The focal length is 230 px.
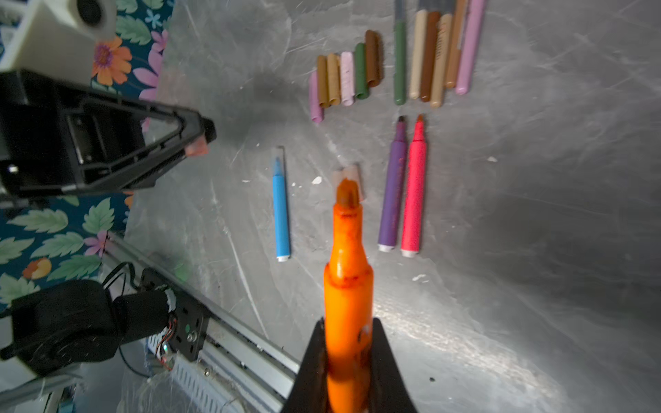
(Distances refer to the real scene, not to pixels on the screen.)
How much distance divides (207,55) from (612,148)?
21.96 inches

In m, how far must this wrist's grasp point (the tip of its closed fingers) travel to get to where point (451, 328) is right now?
0.143

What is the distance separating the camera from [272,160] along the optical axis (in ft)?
1.025

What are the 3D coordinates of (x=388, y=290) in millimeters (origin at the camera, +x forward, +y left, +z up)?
(221, -42, -82)

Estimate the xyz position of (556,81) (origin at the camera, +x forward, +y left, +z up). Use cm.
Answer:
(17.9, -16.4, 8.6)

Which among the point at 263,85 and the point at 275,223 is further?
the point at 263,85

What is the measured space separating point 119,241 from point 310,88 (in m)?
0.550

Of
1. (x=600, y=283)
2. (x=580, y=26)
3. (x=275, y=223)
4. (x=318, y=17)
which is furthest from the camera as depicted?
(x=318, y=17)

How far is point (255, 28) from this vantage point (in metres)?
0.367

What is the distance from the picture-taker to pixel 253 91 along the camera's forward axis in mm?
351

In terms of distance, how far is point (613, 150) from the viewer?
160 mm

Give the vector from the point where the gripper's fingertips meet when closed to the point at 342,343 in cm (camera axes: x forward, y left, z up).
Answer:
(-2.8, 0.0, 1.1)

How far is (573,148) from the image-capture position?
170mm

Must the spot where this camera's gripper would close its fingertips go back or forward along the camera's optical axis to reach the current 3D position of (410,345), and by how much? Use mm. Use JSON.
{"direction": "forward", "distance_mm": 112}

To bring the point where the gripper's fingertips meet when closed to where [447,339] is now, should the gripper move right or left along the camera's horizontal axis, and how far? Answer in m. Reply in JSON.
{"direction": "right", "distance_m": 0.087}

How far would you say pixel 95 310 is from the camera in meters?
0.288

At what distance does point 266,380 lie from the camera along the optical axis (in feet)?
0.899

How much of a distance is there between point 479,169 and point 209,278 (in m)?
0.381

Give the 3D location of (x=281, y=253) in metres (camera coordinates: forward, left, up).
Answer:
(0.271, 0.074, -0.060)

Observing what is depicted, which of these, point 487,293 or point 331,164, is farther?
point 331,164

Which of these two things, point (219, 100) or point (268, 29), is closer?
point (268, 29)

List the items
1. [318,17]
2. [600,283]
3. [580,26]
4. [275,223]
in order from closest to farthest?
[600,283], [580,26], [275,223], [318,17]

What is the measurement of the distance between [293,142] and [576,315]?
0.303 meters

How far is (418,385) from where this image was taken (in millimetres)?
200

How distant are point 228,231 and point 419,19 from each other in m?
0.342

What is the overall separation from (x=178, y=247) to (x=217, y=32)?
36.7cm

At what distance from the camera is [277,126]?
31.8 centimetres
